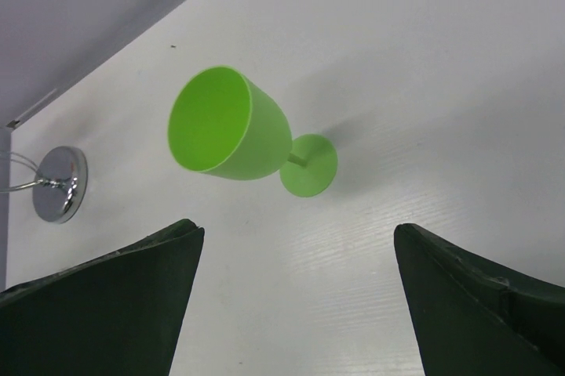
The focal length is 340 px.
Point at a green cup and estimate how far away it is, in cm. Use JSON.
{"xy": [230, 133], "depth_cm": 30.8}
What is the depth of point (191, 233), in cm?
13.4
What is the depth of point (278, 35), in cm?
44.9
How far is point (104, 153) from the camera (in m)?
0.590
